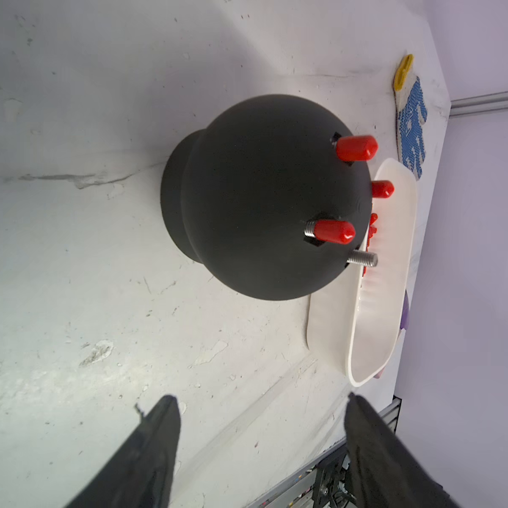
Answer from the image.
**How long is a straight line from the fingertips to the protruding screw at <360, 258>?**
The gap between the jaw tips and the protruding screw at <360, 258> is about 9.5 centimetres.

